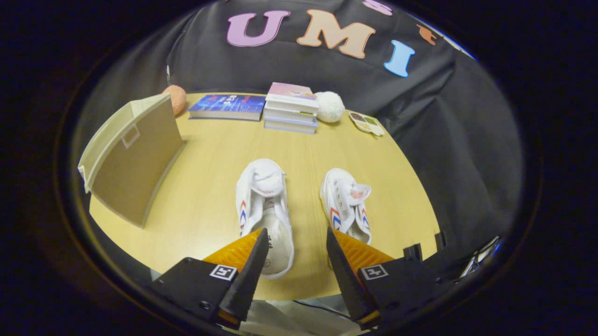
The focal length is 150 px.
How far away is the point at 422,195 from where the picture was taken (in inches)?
15.40

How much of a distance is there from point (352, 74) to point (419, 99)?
0.46 meters

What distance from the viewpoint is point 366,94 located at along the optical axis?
684 millimetres

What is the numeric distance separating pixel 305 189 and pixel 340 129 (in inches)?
13.13

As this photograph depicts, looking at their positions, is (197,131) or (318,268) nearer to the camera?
(318,268)

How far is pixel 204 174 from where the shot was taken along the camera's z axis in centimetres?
28.2

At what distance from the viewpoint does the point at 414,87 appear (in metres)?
0.57

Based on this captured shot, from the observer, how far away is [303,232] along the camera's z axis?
250 millimetres

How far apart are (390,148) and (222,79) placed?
2.949 ft

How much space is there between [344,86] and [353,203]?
0.74 m

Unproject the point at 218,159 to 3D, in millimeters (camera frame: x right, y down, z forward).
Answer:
(-195, -37, 316)

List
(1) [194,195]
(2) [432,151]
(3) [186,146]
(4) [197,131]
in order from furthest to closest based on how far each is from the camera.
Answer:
(2) [432,151]
(4) [197,131]
(3) [186,146]
(1) [194,195]

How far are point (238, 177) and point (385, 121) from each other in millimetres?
898

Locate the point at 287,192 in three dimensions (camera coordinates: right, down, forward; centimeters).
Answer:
(-3.1, 4.3, 30.3)

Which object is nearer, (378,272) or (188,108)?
(378,272)

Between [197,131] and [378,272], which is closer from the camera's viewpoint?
[378,272]

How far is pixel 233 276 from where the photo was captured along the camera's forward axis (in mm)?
62

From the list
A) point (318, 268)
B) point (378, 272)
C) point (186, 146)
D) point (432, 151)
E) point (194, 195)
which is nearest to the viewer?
point (378, 272)

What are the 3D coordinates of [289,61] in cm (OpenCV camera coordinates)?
(-6.1, -61.9, 54.1)

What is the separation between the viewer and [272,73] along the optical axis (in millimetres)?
596

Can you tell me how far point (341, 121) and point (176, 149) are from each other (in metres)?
0.60

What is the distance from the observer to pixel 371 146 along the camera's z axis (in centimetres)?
50.1

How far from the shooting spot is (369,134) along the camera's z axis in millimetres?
566
